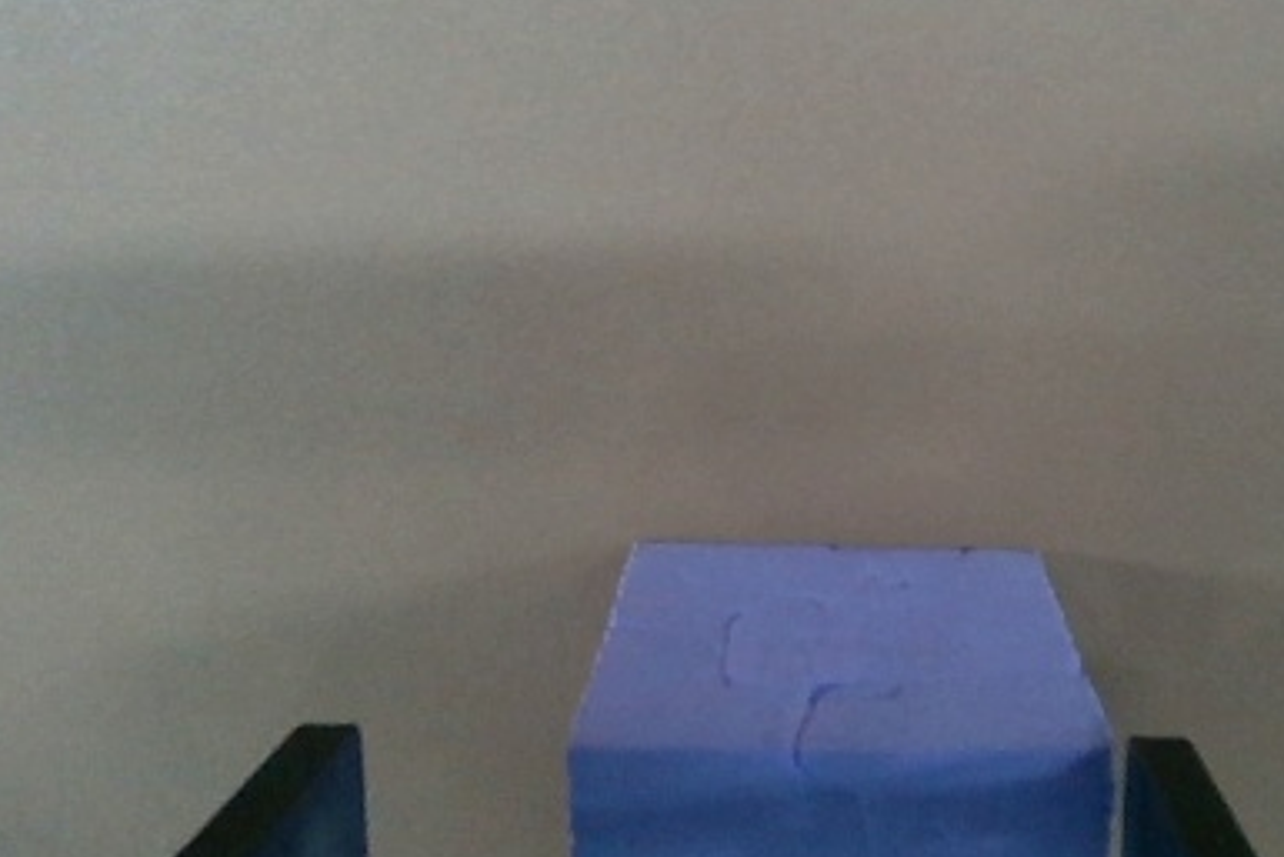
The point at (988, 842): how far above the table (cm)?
5.9 cm
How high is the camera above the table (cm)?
18.0 cm
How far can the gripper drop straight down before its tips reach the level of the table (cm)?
3.8 cm
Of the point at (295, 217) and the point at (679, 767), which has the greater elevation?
the point at (679, 767)
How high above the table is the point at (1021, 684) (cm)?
4.2 cm
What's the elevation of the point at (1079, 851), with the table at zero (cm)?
5.9 cm
